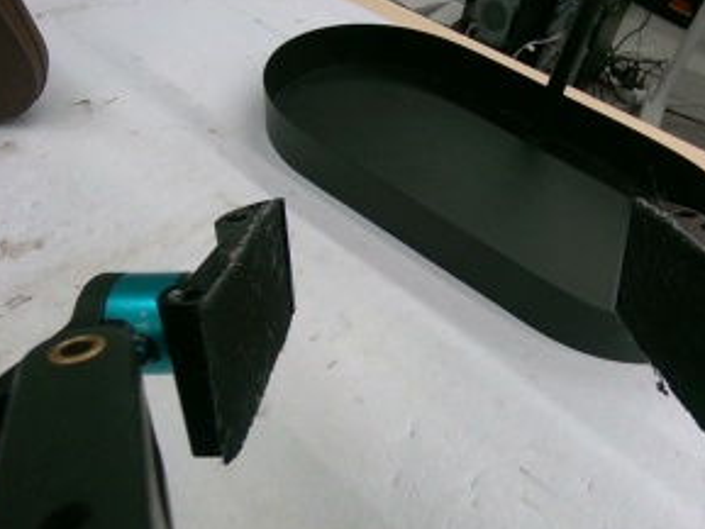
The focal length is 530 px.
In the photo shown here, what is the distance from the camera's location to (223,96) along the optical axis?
33.8cm

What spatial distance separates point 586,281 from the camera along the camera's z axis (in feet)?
0.850

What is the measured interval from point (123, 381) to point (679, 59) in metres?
1.804

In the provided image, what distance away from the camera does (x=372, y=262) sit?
0.255 m

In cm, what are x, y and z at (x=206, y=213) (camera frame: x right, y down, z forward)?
(-7.0, -2.5, 26.6)

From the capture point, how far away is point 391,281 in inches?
9.76

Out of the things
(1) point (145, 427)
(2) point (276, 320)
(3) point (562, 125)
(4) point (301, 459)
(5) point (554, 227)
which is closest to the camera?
(1) point (145, 427)

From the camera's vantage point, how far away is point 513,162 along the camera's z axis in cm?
32.1

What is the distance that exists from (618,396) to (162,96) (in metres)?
0.301

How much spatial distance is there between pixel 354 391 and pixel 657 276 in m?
0.134

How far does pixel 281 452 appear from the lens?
189 mm

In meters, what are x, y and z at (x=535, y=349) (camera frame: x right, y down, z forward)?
(0.082, 0.038, 0.230)

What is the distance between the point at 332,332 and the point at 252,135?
0.144 meters

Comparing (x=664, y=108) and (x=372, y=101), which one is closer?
(x=372, y=101)

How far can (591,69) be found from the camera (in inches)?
63.23

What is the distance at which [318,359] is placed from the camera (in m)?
0.216

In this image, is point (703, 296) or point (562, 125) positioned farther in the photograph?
point (562, 125)
